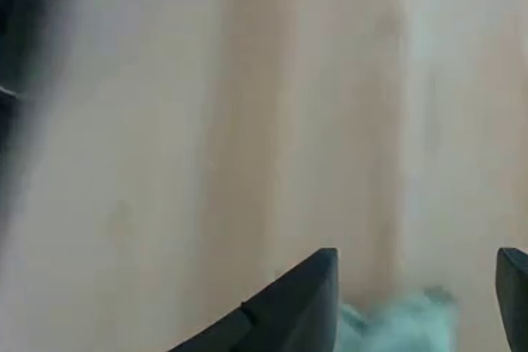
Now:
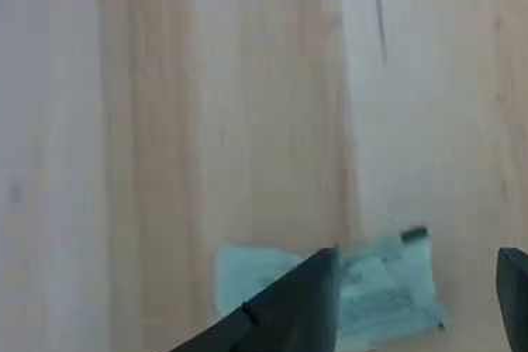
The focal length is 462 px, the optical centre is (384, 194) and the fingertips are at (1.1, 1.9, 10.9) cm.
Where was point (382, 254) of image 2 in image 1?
[411, 305]
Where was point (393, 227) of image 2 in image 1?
[423, 282]
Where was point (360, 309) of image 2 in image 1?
out of view
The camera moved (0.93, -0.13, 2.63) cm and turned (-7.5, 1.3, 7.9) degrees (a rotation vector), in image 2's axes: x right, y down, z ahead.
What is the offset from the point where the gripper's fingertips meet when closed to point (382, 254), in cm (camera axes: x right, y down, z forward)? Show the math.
In image 1: (411, 305)
Lens distortion: small
Corrected for the turn = (411, 305) rotated by (7.5, -1.3, -7.9) degrees = (411, 239)
Shift in x = 411 - 382 = 29 px
Pixels from centre = 411 - 384 = 27 px
Depth = (focal length * move right - pixels from centre * move ahead) / shift = (462 * 0.93 - 27 * 2.63) / 29 = (429.66 - 71.01) / 29 = 358.65 / 29 = 12.4 cm
Right of the camera = (x - centre x) * depth / focal length = (382 - 384) * 12.4 / 462 = -0.1 cm
Down from the camera = (y - centre y) * depth / focal length = (254 - 194) * 12.4 / 462 = 1.6 cm
From the fingertips = (right, down, depth) - fingertips = (-0.1, 1.6, 12.4) - (1.1, 1.9, 10.9) = (-1.2, -0.3, 1.5) cm
Is that point where the fingertips would close? maybe
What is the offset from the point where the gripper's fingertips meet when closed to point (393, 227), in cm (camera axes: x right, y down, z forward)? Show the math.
In image 1: (423, 282)
Lens distortion: small
Corrected for the turn = (423, 282) rotated by (7.5, -1.3, -7.9) degrees = (419, 215)
Shift in x = 419 - 393 = 26 px
Pixels from centre = 419 - 384 = 35 px
Depth = (focal length * move right - pixels from centre * move ahead) / shift = (462 * 0.93 - 35 * 2.63) / 26 = (429.66 - 92.05) / 26 = 337.61 / 26 = 13.0 cm
Right of the camera = (x - centre x) * depth / focal length = (393 - 384) * 13.0 / 462 = 0.3 cm
Down from the camera = (y - centre y) * depth / focal length = (227 - 194) * 13.0 / 462 = 0.9 cm
From the fingertips = (right, down, depth) - fingertips = (0.3, 0.9, 13.0) - (1.1, 1.9, 10.9) = (-0.8, -1.0, 2.1) cm
Is that point where the fingertips would close? no
